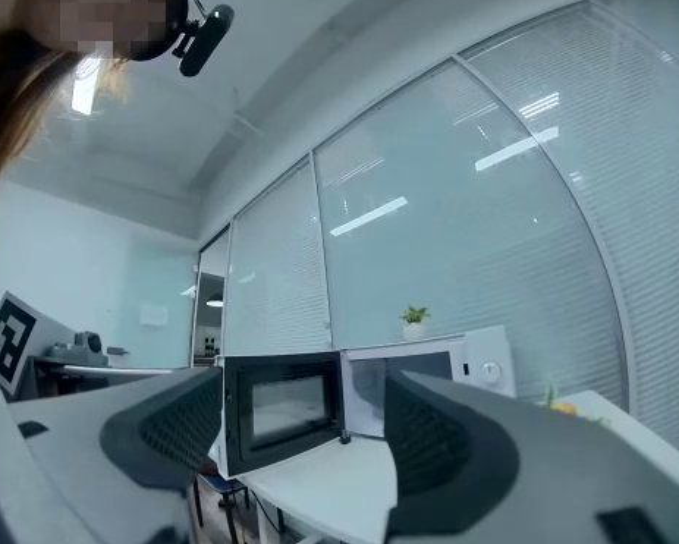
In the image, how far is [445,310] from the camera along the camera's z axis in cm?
77.9

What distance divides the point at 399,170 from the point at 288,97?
177.4cm

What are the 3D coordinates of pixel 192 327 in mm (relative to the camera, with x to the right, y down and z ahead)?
(-1642, 664, 2133)

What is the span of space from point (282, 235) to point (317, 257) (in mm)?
396

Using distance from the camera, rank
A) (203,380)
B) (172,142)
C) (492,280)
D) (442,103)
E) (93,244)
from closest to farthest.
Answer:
1. (203,380)
2. (492,280)
3. (442,103)
4. (93,244)
5. (172,142)

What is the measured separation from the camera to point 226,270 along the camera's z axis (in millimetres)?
1808

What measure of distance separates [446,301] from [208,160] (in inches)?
120.80

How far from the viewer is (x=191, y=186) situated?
260.5 cm

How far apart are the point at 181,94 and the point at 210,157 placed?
0.95 meters

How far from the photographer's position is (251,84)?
1.60 metres

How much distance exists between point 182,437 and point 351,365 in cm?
61.2

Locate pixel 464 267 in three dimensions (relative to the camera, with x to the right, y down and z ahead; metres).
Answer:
(0.446, -0.013, 0.766)

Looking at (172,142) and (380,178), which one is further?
(172,142)

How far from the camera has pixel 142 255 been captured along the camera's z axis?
6.124 feet

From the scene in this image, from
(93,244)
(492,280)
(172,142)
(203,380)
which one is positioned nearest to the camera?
(203,380)

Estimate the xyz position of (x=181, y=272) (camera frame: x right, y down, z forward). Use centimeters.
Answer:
(-186.9, 1.5, 220.6)

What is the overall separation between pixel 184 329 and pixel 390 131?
2.64 m

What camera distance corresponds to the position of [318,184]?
1.33m

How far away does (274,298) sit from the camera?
4.387 ft

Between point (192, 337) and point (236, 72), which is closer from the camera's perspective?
point (236, 72)

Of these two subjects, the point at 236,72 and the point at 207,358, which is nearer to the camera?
the point at 236,72

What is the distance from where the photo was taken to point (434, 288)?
0.82 meters

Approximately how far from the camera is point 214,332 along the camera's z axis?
2.29m
